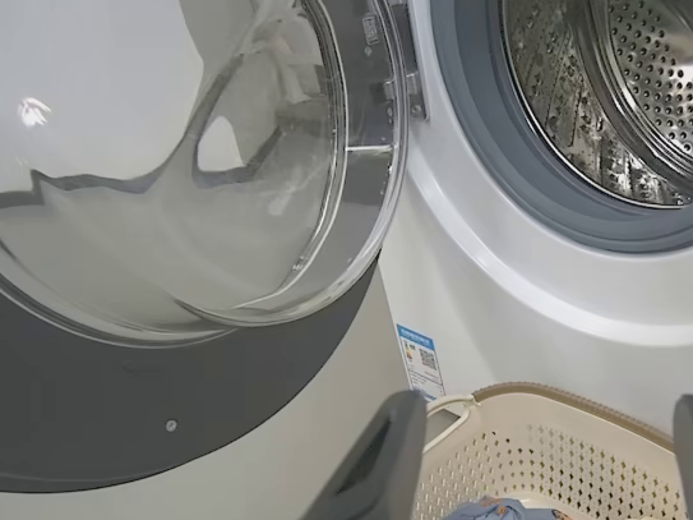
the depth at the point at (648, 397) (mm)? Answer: 487 millimetres.
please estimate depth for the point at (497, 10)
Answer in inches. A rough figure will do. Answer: 20 inches.
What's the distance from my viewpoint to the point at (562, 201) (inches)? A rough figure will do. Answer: 20 inches.
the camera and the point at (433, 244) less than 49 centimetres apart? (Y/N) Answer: N.
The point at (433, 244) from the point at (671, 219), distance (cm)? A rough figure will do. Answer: 26 centimetres.
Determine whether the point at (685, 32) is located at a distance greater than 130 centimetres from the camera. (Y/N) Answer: N.
